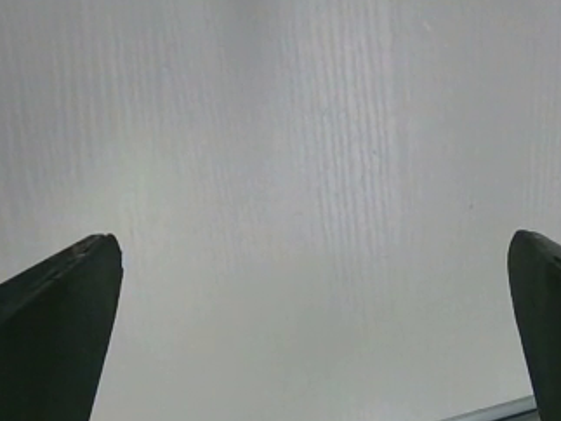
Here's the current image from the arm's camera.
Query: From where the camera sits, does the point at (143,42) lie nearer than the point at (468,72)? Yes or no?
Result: yes
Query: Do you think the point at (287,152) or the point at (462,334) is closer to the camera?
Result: the point at (287,152)
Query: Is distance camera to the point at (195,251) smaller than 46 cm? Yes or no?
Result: yes
